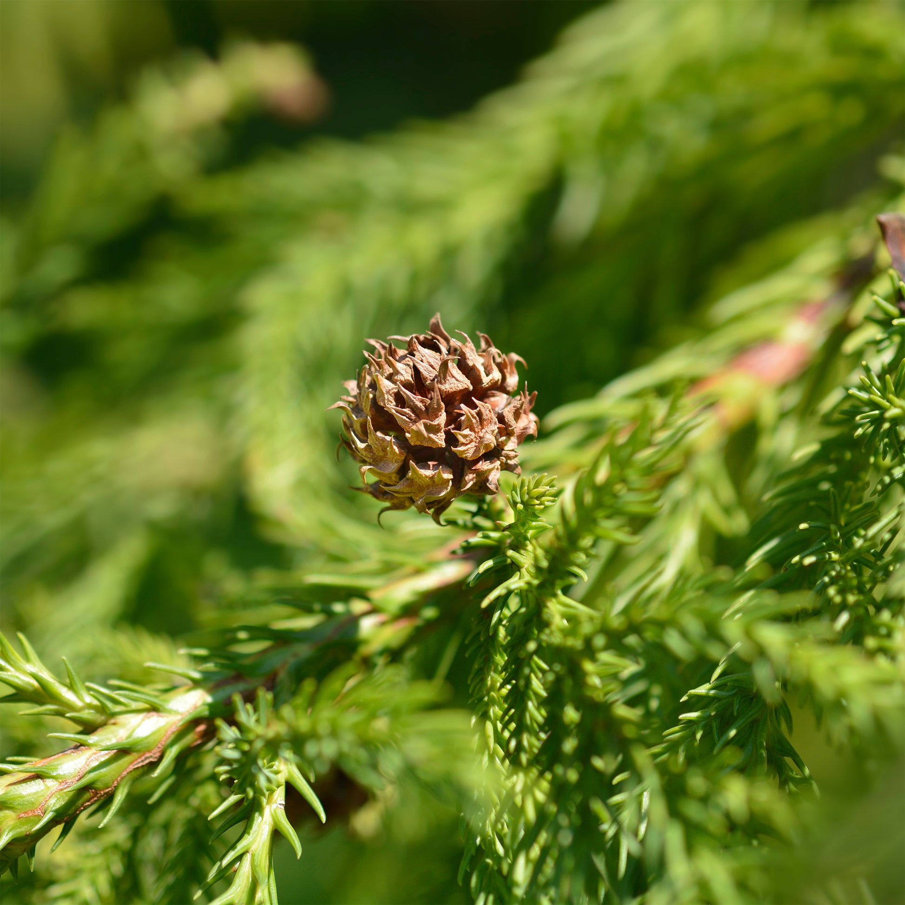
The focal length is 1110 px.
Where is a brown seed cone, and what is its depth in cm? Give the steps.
Position in the image: (435, 419)
Opposite edges: (352, 457), (517, 383)
Size in the image = sqrt((517 - 352)**2 + (457 - 383)**2) = 181 px
Actual size ~ 1.8 cm
Distance from the camera = focal length * actual size / size in the image = 1110 * 1.8 / 181 = 11.0 cm
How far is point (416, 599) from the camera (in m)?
0.12
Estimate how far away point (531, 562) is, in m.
0.11
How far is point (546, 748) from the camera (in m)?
0.11
